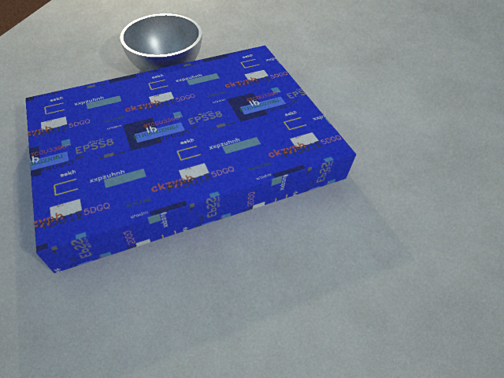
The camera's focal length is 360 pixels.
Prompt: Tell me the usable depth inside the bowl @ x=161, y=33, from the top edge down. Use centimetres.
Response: 3.8

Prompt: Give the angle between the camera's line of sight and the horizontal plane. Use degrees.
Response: 52

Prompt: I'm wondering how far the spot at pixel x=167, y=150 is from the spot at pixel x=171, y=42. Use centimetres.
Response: 19.8

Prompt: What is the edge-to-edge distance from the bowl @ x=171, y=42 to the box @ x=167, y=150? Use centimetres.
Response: 0.5

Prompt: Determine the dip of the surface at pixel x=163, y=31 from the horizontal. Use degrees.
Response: 69

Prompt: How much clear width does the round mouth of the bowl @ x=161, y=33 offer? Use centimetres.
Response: 8.1

